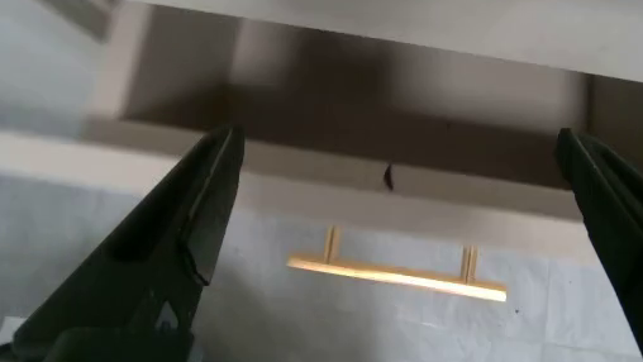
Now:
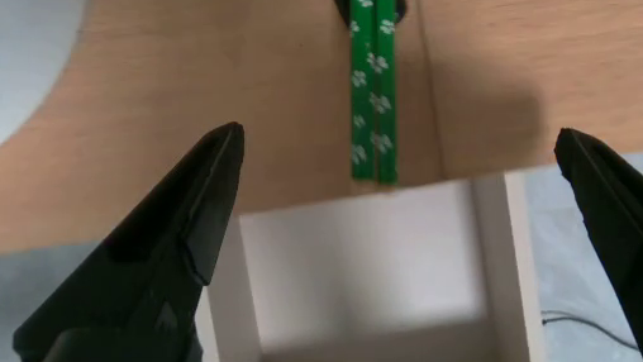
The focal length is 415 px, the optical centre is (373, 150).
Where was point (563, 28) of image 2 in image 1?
out of view
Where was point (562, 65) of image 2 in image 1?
out of view
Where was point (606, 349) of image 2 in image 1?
out of view
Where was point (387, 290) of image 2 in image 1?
out of view
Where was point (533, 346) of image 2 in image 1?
out of view
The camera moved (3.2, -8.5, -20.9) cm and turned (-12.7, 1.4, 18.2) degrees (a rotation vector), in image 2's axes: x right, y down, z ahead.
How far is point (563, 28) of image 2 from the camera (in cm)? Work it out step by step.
Same point in image 1: out of view, so can't triangulate
Depth by eye ≈ 15.7 cm
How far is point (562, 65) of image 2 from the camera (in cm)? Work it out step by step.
Same point in image 1: out of view, so can't triangulate
Depth by eye ≈ 15.8 cm
